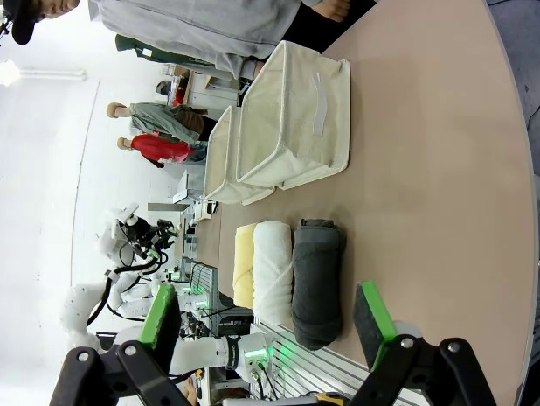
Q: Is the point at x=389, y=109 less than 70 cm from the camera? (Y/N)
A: Y
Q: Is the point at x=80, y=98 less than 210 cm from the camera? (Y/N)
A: N
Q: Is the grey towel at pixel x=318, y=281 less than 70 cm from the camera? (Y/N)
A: Y
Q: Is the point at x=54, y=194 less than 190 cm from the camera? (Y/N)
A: N
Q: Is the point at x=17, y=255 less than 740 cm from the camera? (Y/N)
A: Y
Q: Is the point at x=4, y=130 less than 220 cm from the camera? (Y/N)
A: N
